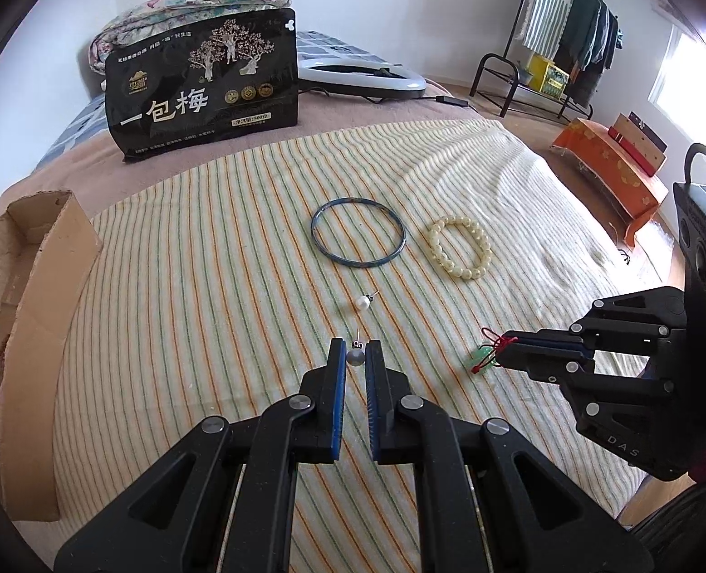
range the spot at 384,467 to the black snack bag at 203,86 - 37.4 centimetres
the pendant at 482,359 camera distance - 16.2 centimetres
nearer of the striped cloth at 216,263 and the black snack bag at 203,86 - The striped cloth
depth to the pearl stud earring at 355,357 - 11.9 centimetres
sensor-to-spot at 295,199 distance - 21.5 centimetres
